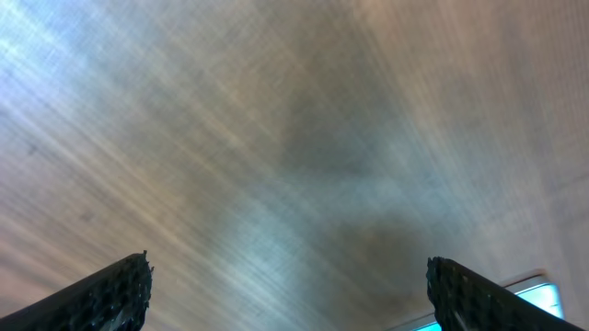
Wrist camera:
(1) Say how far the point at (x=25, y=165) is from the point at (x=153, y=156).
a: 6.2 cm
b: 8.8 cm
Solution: a: 6.2 cm
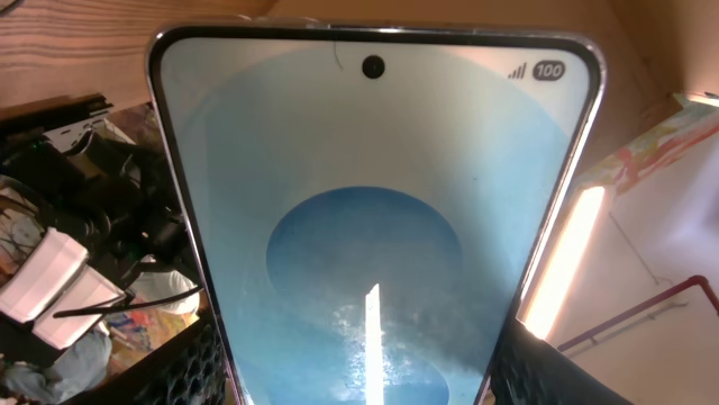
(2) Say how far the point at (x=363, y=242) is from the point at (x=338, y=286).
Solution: 1.2 cm
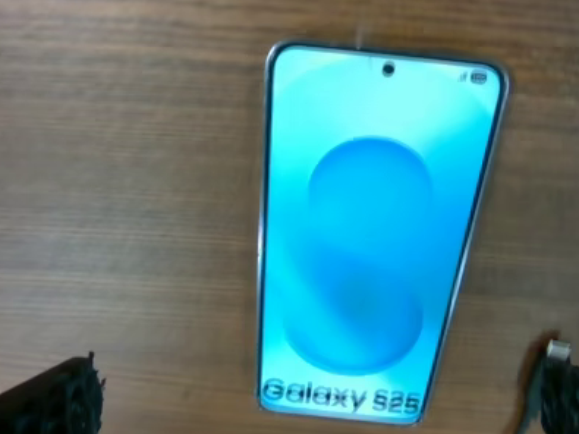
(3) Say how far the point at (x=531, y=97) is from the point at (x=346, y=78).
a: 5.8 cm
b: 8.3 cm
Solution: a: 5.8 cm
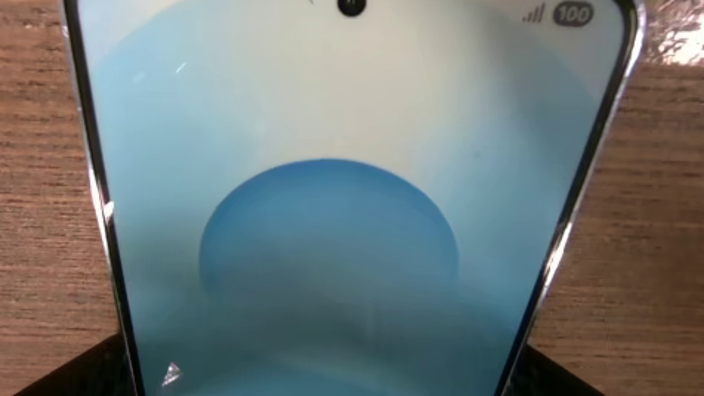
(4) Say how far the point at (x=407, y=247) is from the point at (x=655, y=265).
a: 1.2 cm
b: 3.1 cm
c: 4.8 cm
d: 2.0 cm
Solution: c: 4.8 cm
